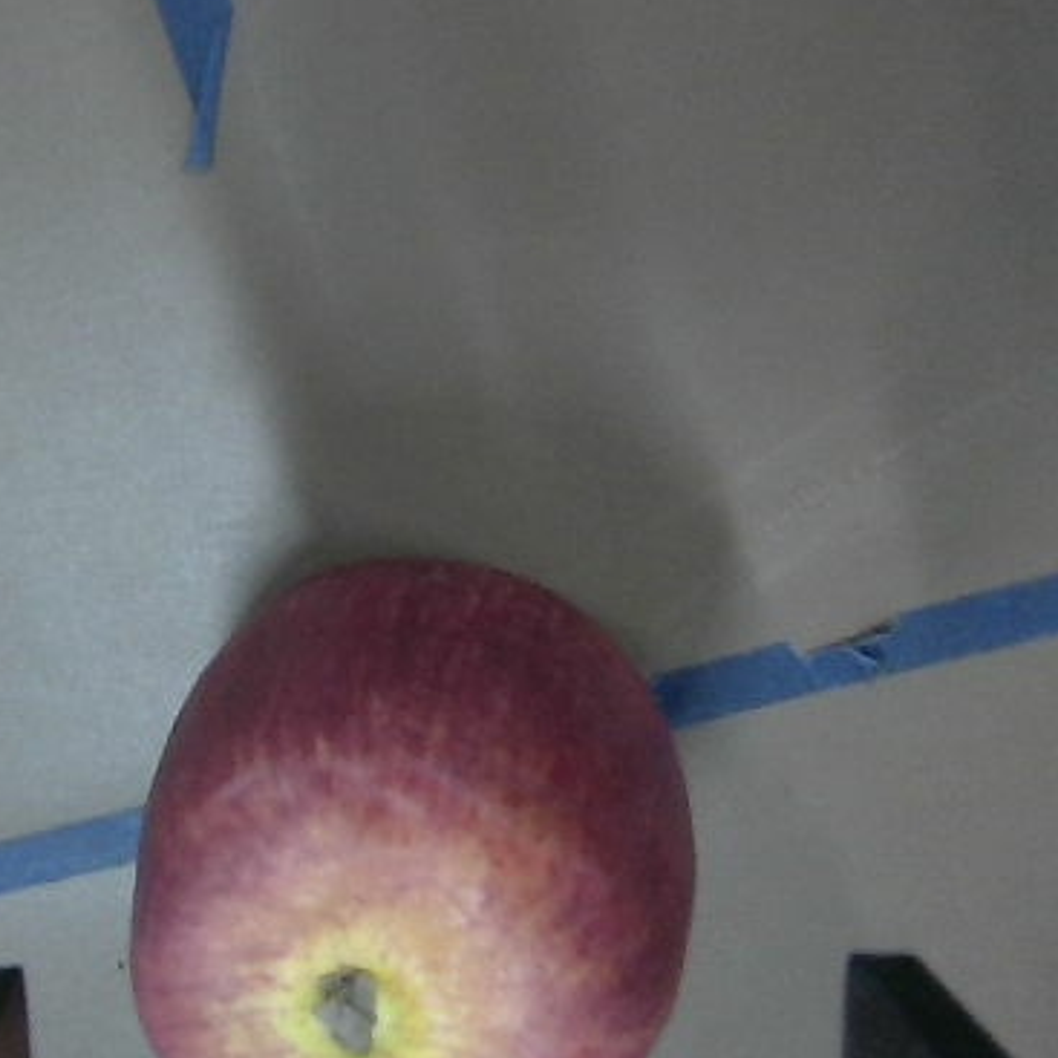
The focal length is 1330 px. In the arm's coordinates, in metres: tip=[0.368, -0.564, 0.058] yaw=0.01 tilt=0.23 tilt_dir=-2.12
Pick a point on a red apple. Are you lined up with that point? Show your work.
Red apple: at (416, 860)
Where the gripper would land: (430, 999)
Offset right in the picture ≈ -0.002 m
Offset up in the picture ≈ 0.019 m
Picture right, in the arm's axes = (cos(yaw), sin(yaw)) = (cos(0.01), sin(0.01)) = (1.000, 0.010)
Picture up, in the arm's axes = (-sin(yaw), cos(yaw)) = (-0.010, 1.000)
Move = offset right · picture right + offset up · picture up = -0.002 · (1.000, 0.010) + 0.019 · (-0.010, 1.000) = (-0.002, 0.019) m
Goal = tip + move = (0.368, -0.564) + (-0.002, 0.019) = (0.366, -0.545) m
Distance to move = √((-0.002)² + 0.019²) = 0.019 m
Lined up (within 0.02 m)? 0.019 < 0.02, so yes
